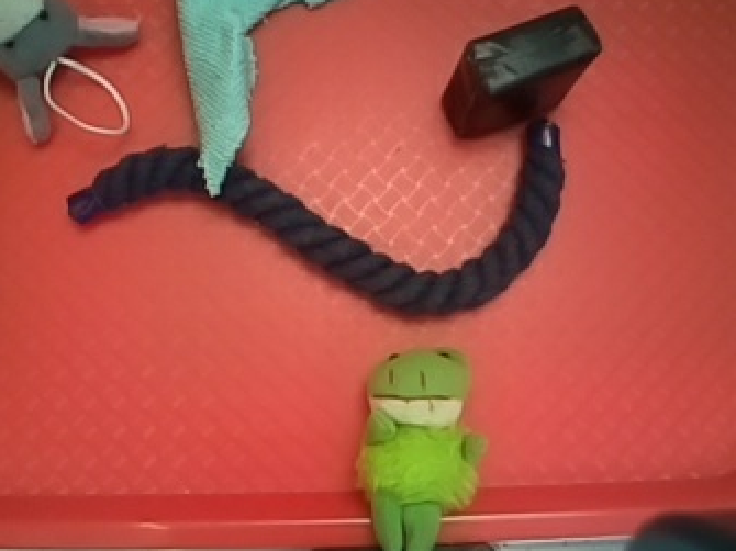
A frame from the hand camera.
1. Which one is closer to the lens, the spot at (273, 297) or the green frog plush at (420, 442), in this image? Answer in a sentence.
The spot at (273, 297) and the green frog plush at (420, 442) differ in depth, and the closer of them is the green frog plush at (420, 442).
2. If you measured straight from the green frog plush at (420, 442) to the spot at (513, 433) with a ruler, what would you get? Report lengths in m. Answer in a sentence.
The direct distance between the green frog plush at (420, 442) and the spot at (513, 433) works out to 0.055 m.
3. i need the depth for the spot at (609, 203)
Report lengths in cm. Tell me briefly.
The spot at (609, 203) sits 30.4 cm from the camera.
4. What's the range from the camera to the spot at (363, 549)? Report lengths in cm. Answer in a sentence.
The camera is separated from the spot at (363, 549) by 26.4 cm.
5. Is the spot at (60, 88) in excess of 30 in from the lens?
No.
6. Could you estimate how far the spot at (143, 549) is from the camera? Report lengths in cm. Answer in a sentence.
The z-distance from the camera to the spot at (143, 549) is 26.4 cm.
